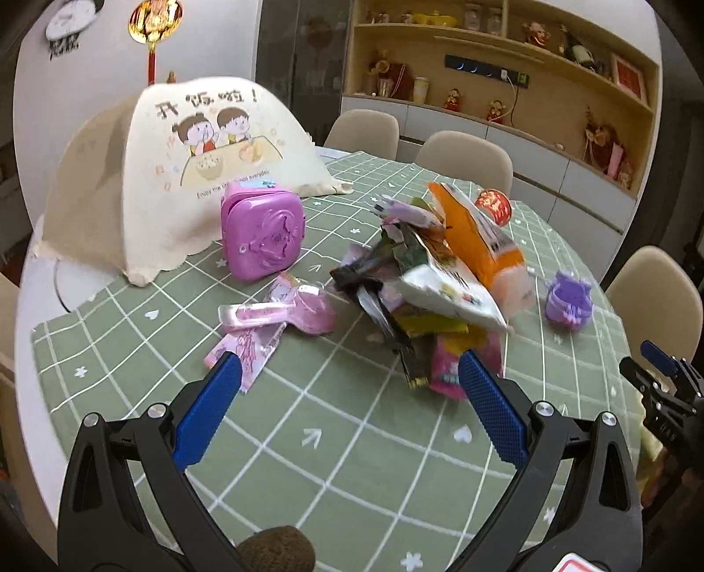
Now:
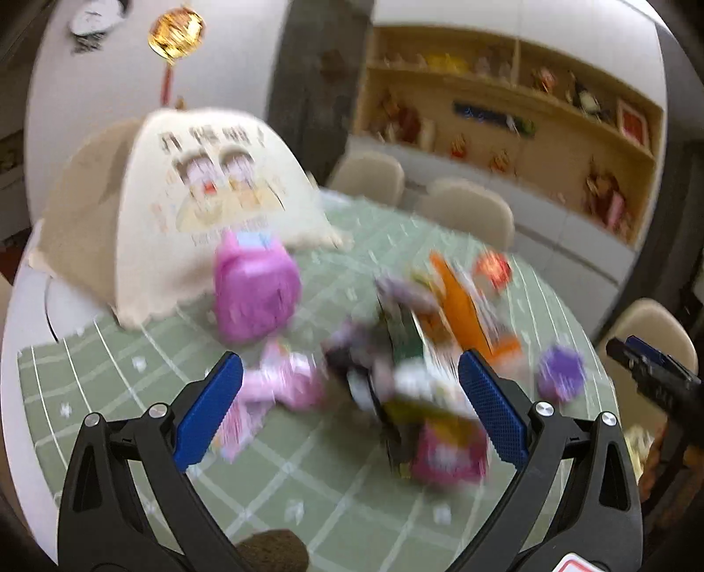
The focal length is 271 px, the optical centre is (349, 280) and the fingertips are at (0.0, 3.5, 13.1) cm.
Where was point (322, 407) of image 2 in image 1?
[334, 330]
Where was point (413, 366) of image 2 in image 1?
[419, 268]
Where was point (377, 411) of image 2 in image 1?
[389, 323]
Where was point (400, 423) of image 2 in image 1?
[413, 337]
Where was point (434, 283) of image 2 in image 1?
[433, 204]
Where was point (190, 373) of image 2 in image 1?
[203, 316]
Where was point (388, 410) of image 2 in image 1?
[399, 321]
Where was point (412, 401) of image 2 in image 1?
[423, 299]
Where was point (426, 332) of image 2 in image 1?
[429, 248]
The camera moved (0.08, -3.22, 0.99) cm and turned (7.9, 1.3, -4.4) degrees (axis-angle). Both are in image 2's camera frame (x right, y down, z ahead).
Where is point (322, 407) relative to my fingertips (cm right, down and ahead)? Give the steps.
Match in image 1: (334, 330)
Lens distortion: too large to triangulate
Depth ≈ 20.5 cm
Right of the camera ≈ -2.2 cm
Down from the camera ≈ 10.4 cm
From the fingertips = (right, down, depth) - fingertips = (-2.2, 10.4, 20.5) - (0.0, 3.5, 13.1) = (-2.2, 6.9, 7.4) cm
If I closed now, would that point be between the fingertips? no
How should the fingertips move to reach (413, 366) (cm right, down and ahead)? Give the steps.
Match in image 1: (419, 268)
Lens distortion: too large to triangulate
Depth ≈ 15.0 cm
Right of the camera ≈ 3.8 cm
Down from the camera ≈ 5.0 cm
From the fingertips = (right, down, depth) - fingertips = (3.8, 5.0, 15.0) - (0.0, 3.5, 13.1) = (3.8, 1.5, 1.9) cm
If I closed now, would that point be between the fingertips? no
